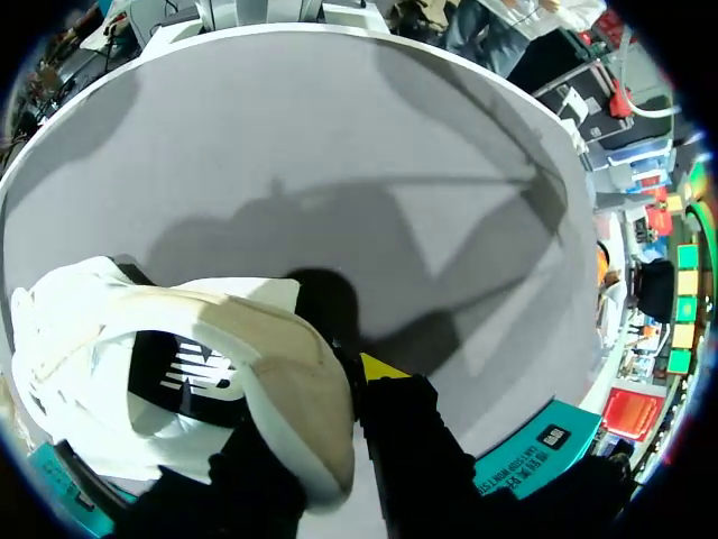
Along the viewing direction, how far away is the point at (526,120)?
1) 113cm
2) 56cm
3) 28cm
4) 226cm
3) 28cm
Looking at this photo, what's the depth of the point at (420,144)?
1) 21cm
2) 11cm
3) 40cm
1) 21cm
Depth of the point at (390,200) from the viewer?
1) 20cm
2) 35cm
1) 20cm
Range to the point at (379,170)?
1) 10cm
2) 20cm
2) 20cm
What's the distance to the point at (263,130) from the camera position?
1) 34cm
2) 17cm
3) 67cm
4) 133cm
2) 17cm
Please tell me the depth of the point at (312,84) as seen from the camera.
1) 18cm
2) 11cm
1) 18cm
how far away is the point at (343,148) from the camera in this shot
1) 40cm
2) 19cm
2) 19cm
